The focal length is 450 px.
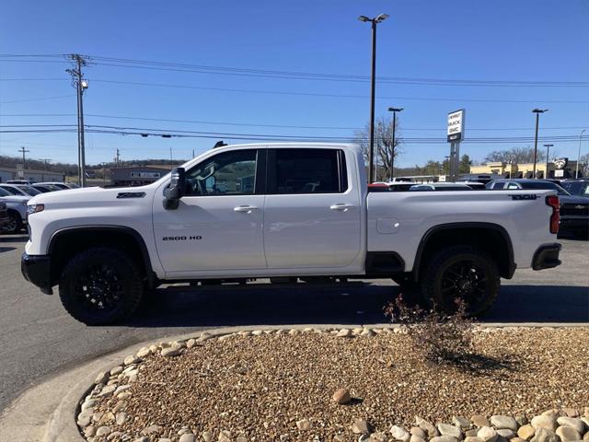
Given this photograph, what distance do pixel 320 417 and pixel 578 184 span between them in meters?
15.5

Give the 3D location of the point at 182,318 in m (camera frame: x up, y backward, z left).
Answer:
(-1.22, -5.68, 1.40)

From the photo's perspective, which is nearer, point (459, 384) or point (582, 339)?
point (459, 384)

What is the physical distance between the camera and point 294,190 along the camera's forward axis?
5.26m

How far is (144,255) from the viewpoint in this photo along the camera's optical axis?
202 inches

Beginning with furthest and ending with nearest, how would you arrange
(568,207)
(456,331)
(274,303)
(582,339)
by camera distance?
(568,207)
(274,303)
(582,339)
(456,331)

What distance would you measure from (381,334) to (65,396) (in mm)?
2820

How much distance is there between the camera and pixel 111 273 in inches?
205

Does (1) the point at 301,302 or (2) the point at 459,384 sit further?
(1) the point at 301,302

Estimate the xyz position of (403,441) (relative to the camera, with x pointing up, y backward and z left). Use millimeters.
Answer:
(-1333, -2744, -659)

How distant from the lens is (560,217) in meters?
13.4

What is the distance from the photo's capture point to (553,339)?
431cm

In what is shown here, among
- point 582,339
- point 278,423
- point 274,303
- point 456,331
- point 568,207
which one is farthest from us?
point 568,207

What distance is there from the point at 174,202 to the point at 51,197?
1.40 m

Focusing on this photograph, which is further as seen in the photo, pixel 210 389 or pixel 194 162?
pixel 194 162

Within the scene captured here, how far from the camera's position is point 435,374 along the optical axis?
11.3 feet

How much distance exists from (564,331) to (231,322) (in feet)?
11.8

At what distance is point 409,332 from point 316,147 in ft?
8.38

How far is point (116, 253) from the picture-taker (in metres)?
5.16

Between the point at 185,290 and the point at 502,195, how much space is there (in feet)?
12.7

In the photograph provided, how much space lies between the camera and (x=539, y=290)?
7.11 m

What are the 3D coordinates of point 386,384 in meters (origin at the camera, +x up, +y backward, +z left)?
(-1.20, -3.34, -0.68)

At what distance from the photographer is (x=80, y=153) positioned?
3897cm
